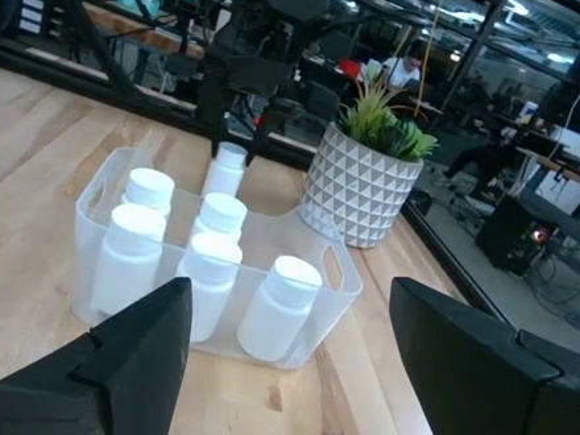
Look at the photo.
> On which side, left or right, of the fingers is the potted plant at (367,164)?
Right
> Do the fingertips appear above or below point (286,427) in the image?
Above
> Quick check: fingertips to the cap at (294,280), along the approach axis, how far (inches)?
~6.0 in
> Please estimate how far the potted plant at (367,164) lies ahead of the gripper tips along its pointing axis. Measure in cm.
~40.1 cm
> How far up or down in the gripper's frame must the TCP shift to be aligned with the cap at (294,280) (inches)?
Down 2.9 in
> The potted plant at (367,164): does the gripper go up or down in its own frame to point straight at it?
Down
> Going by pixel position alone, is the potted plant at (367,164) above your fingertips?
Yes
